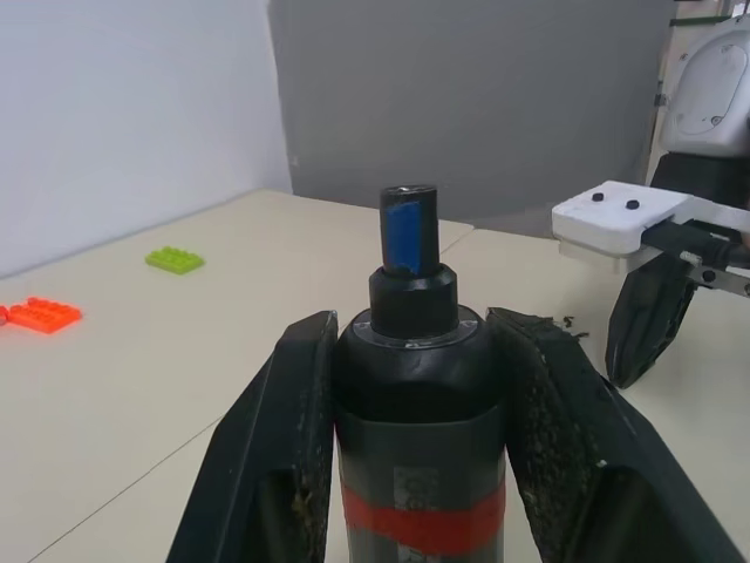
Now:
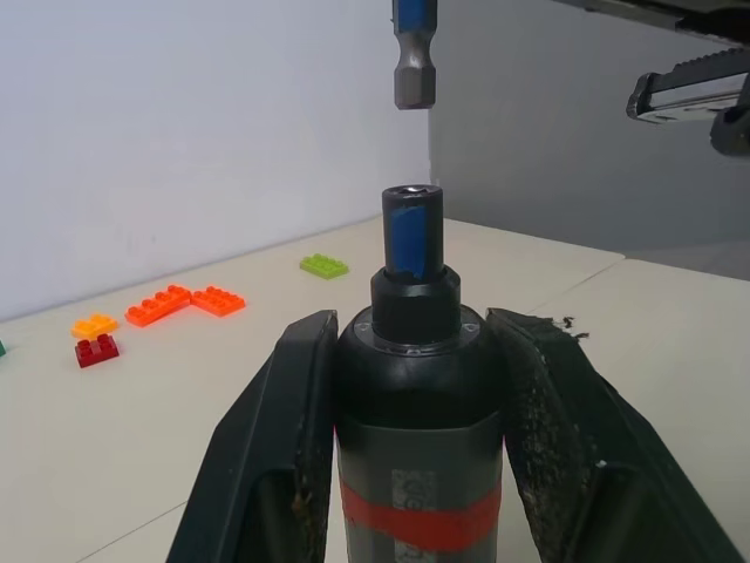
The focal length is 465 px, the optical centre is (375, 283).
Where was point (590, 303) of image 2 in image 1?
hidden
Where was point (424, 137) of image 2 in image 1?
[276, 113]
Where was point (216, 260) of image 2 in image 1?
[40, 264]
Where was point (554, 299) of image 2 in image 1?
hidden
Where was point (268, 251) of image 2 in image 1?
[108, 248]
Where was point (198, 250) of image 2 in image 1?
[14, 254]
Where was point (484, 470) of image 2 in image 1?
on the gripper
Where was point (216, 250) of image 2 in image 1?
[39, 252]
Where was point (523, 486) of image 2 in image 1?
on the gripper
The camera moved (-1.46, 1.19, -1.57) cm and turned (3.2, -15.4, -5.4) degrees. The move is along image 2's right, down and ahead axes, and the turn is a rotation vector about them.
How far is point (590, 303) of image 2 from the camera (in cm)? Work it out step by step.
Same point in image 1: hidden, so can't triangulate
Depth by eye: about 43.9 cm
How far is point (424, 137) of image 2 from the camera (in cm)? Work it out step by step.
Same point in image 1: (276, 113)
Lens distortion: small
Without the rotation = (276, 113) rotated by (-3.2, 15.4, 5.4) degrees = (418, 142)
Disparity in x = 418 - 424 = -6 px, too small to triangulate
Depth by eye: about 83.6 cm
